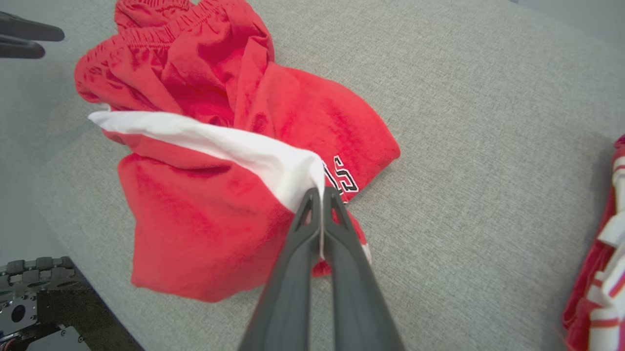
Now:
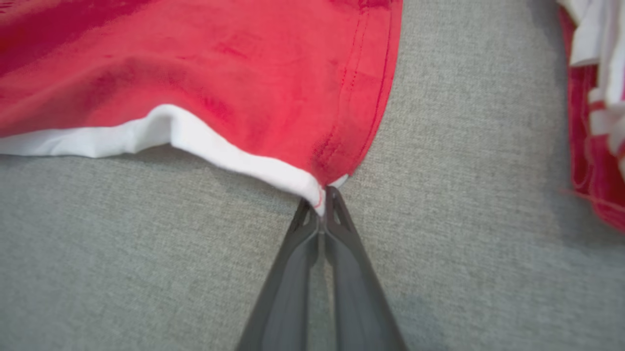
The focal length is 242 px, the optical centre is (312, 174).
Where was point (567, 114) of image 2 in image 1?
[580, 267]
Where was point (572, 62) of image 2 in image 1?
[599, 237]
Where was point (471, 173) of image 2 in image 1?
[502, 284]
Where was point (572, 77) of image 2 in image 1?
[595, 244]
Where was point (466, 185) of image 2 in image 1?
[495, 291]
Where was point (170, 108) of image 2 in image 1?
[311, 156]
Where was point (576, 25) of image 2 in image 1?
[615, 213]
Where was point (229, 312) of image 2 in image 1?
[317, 313]
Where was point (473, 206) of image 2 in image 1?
[494, 307]
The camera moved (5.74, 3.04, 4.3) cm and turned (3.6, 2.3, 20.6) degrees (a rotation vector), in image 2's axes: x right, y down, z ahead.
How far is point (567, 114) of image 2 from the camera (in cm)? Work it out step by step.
In image 1: (580, 267)
Lens distortion: too large to triangulate
Depth ≈ 9.6 cm
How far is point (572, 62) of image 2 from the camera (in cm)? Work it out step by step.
In image 1: (599, 237)
Lens distortion: too large to triangulate
Depth ≈ 9.1 cm
